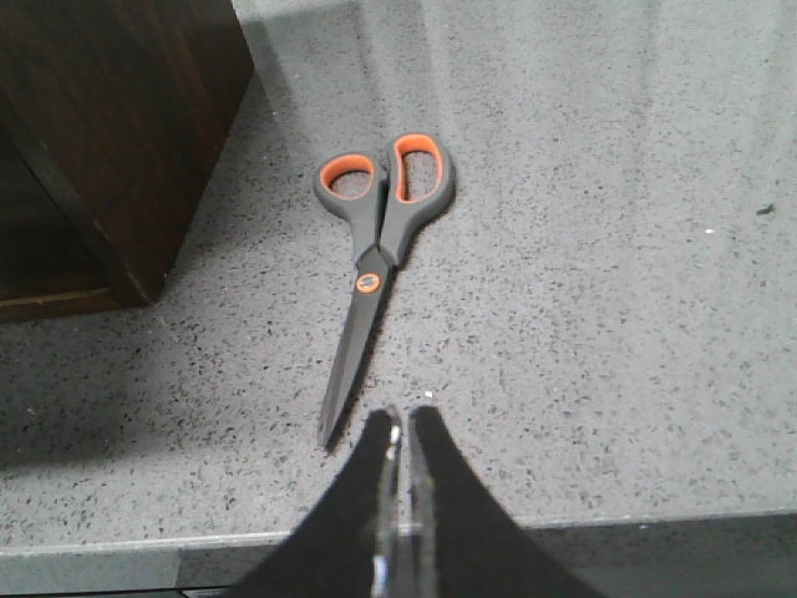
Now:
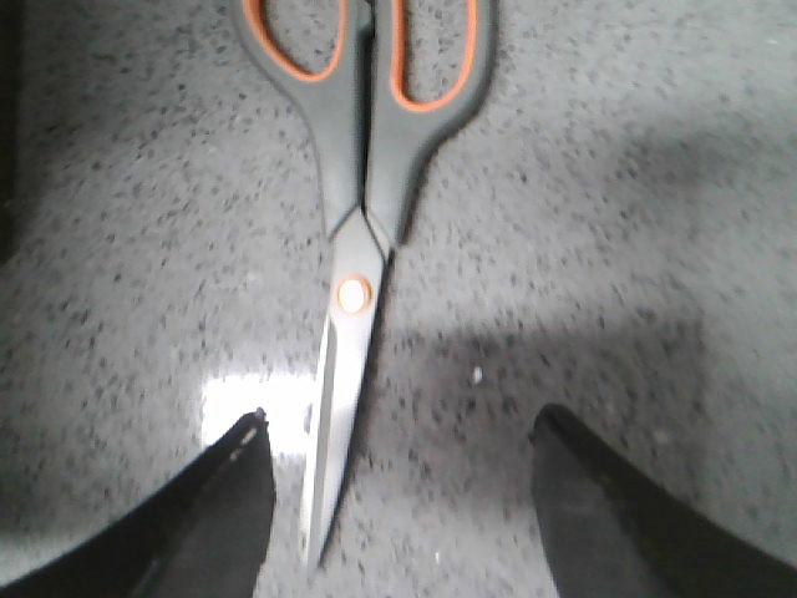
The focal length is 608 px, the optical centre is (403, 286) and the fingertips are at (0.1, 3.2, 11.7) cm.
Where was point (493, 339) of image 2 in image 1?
[460, 308]
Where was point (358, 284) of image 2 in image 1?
[372, 276]
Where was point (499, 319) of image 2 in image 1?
[464, 297]
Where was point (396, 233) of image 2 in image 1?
[397, 256]
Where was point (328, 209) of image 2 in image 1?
[357, 252]
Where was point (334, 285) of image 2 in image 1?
[357, 282]
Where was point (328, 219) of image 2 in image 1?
[356, 256]
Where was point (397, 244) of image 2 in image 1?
[398, 264]
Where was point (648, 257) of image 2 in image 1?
[554, 259]
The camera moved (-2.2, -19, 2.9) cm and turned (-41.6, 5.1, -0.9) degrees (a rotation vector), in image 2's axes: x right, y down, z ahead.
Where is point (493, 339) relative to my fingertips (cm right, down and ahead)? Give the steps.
Same point in image 1: (460, 308)
Lens distortion: small
Without the rotation = (460, 308) rotated by (41.6, -5.1, 0.9) degrees = (415, -214)
Disparity in y = -214 − 339 = -553 px
Pixels from centre = -214 − 286 = -500 px
Depth = (focal length × move down − pixels from centre × move ahead) / disparity = (608 × (-19) − (-500) × 2.9) / (-553) = (-11552 − (-1450)) / (-553) = -10102 / (-553) = 18.3 cm
Right of the camera = (x − centre x) × depth / focal length = (493 − 403) × 18.3 / 608 = 2.7 cm
Down from the camera = (y − centre y) × depth / focal length = (339 − 286) × 18.3 / 608 = 1.6 cm
From the fingertips = (right, down, depth) − fingertips = (2.7, 1.6, 18.3) − (0.1, 3.2, 11.7) = (2.6, -1.6, 6.6) cm
Between the fingers? no
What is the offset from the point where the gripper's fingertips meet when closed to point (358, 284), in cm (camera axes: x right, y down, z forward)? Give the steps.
Same point in image 1: (372, 276)
Lens distortion: small
Without the rotation = (372, 276) rotated by (41.6, -5.1, 0.9) degrees = (298, -277)
Disparity in y = -277 − 284 = -561 px
Pixels from centre = -277 − 286 = -563 px
Depth = (focal length × move down − pixels from centre × move ahead) / disparity = (608 × (-19) − (-563) × 2.9) / (-561) = (-11552 − (-1632.7)) / (-561) = -9919.3 / (-561) = 17.7 cm
Right of the camera = (x − centre x) × depth / focal length = (358 − 403) × 17.7 / 608 = -1.3 cm
Down from the camera = (y − centre y) × depth / focal length = (284 − 286) × 17.7 / 608 = -0.1 cm
From the fingertips = (right, down, depth) − fingertips = (-1.3, -0.1, 17.7) − (0.1, 3.2, 11.7) = (-1.4, -3.3, 6.0) cm
Between the fingers? no
